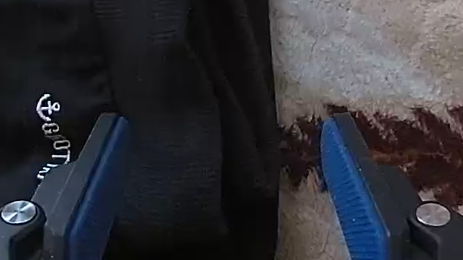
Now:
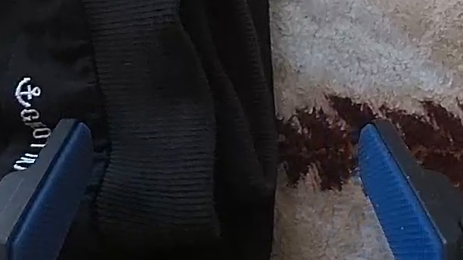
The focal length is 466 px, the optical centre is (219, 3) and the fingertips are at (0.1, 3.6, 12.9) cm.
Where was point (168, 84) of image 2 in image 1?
[177, 96]
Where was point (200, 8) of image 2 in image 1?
[205, 27]
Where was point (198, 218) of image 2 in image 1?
[206, 218]
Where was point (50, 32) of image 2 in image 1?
[67, 51]
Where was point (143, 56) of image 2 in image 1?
[154, 72]
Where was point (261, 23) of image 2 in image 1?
[262, 38]
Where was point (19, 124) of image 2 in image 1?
[39, 137]
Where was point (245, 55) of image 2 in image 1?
[246, 68]
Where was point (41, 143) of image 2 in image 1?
[61, 153]
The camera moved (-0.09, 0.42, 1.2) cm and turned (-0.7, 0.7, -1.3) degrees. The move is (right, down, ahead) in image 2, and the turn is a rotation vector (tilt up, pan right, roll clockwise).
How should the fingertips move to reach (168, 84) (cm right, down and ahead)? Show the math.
Match in image 1: (177, 96)
Lens distortion: small
Corrected for the turn = (177, 96) rotated by (0.7, -0.7, 1.3) degrees = (169, 89)
Parallax in y = 89 - 84 = 5 px, too small to triangulate
Depth ≈ 12.7 cm
Right of the camera = (x - centre x) × depth / focal length = (168 - 219) × 12.7 / 466 = -1.4 cm
Down from the camera = (y - centre y) × depth / focal length = (84 - 3) × 12.7 / 466 = 2.2 cm
From the fingertips = (right, down, depth) - fingertips = (-1.4, 2.2, 12.7) - (0.1, 3.6, 12.9) = (-1.5, -1.4, -0.2) cm
Would the fingertips close on that exact spot? maybe
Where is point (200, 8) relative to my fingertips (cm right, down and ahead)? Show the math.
Match in image 1: (205, 27)
Lens distortion: small
Corrected for the turn = (205, 27) rotated by (0.7, -0.7, 1.3) degrees = (199, 21)
Parallax in y = 21 - 8 = 13 px
Pixels from centre = 21 - 3 = 18 px
Depth = (focal length × move down - pixels from centre × move ahead) / parallax = (466 × 0.42 - 18 × 1.2) / 13 = (195.72 - 21.6) / 13 = 174.12 / 13 = 13.4 cm
Right of the camera = (x - centre x) × depth / focal length = (200 - 219) × 13.4 / 466 = -0.5 cm
Down from the camera = (y - centre y) × depth / focal length = (8 - 3) × 13.4 / 466 = 0.1 cm
From the fingertips = (right, down, depth) - fingertips = (-0.5, 0.1, 13.4) - (0.1, 3.6, 12.9) = (-0.6, -3.5, 0.5) cm
Would the fingertips close on that exact spot? no
